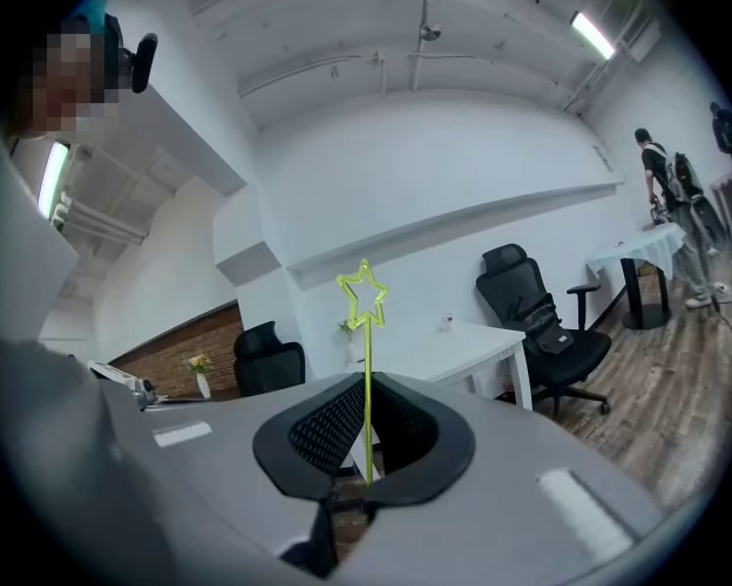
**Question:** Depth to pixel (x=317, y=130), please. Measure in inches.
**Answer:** 48.2

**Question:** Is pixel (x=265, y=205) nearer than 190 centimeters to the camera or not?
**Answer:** yes

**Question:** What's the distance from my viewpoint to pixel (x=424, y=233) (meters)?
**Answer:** 1.220

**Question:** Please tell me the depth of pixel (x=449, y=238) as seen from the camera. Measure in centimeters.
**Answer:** 120.4

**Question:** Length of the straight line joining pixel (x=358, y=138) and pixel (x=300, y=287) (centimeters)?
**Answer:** 130.5

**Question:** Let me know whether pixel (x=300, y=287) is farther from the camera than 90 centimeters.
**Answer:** yes

